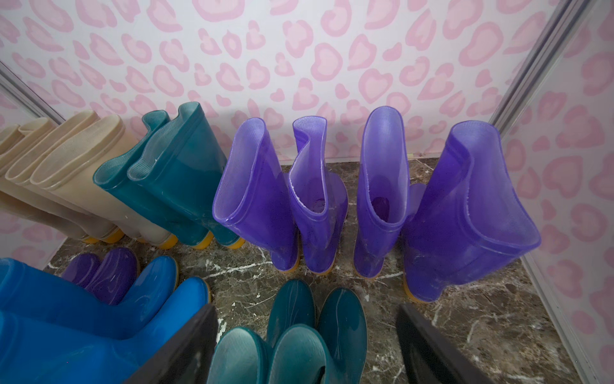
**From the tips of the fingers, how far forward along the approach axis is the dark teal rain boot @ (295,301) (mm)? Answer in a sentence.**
The remaining forward travel before the fingers are even with the dark teal rain boot @ (295,301) is 202 mm.

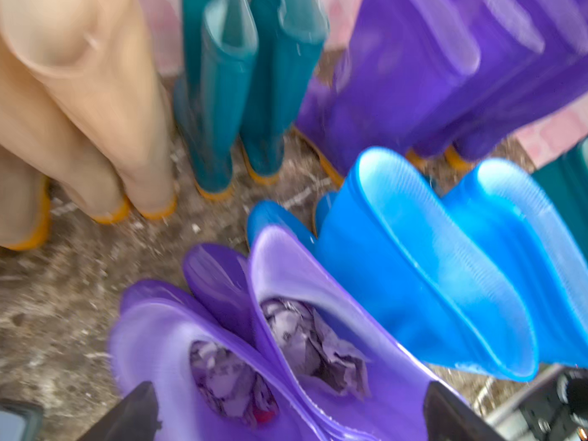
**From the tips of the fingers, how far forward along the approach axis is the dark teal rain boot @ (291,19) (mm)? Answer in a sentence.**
The remaining forward travel before the fingers are even with the dark teal rain boot @ (291,19) is 213 mm.

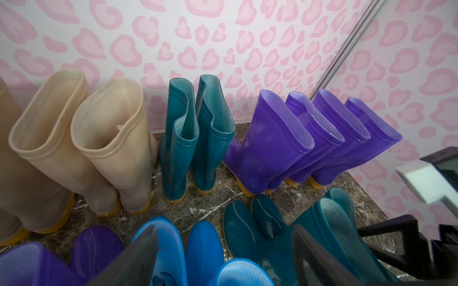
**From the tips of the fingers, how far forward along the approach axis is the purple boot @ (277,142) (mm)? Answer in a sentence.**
The remaining forward travel before the fingers are even with the purple boot @ (277,142) is 236 mm.

